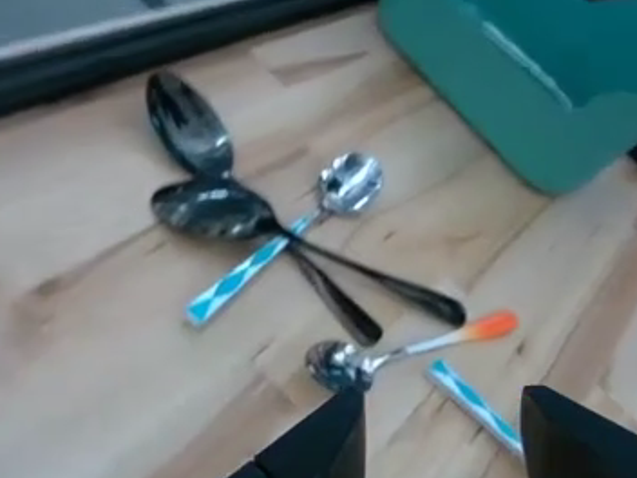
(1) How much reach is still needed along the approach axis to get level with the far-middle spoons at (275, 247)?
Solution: Around 0.237 meters forward.
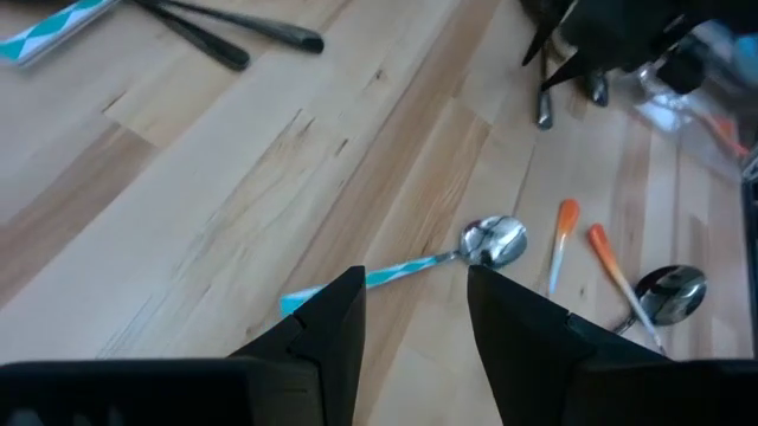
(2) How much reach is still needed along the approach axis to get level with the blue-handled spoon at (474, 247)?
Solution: Around 0.148 meters forward.
